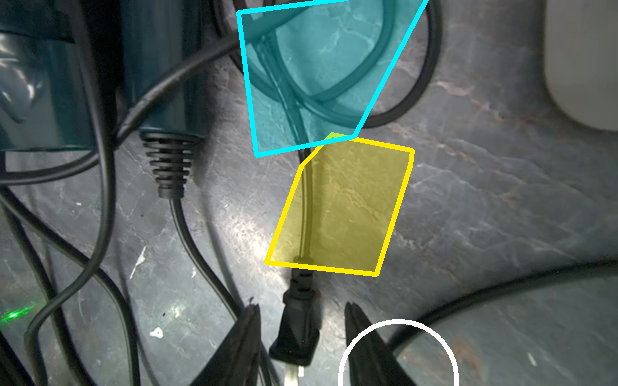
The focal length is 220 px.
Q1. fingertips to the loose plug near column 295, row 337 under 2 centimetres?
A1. yes

